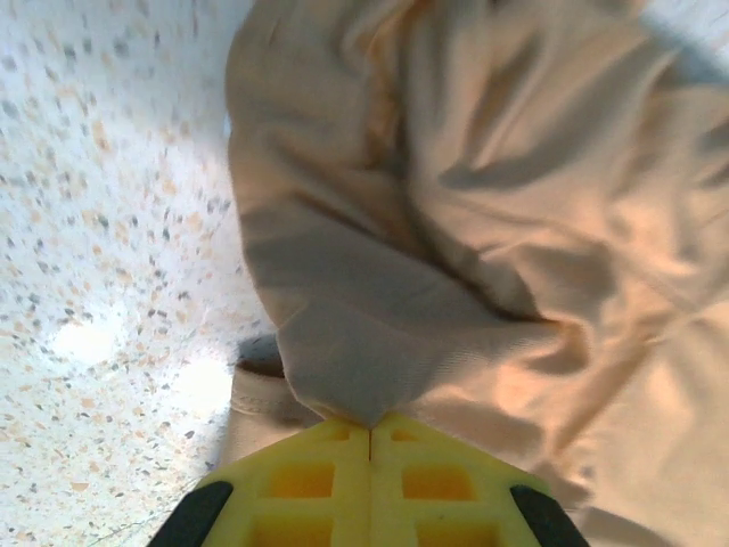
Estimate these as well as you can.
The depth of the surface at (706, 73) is 14 centimetres.
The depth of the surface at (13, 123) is 11 centimetres.
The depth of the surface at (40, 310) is 13 centimetres.
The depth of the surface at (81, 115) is 12 centimetres.
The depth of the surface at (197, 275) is 14 centimetres.
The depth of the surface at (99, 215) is 13 centimetres.
